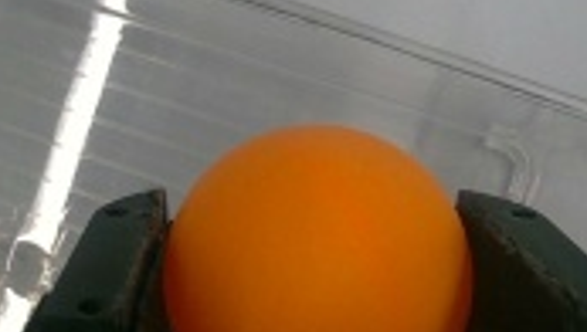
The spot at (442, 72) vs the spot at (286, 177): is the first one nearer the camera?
no
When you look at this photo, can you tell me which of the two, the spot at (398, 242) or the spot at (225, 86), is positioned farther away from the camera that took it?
the spot at (225, 86)
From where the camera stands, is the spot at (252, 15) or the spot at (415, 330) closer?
the spot at (415, 330)
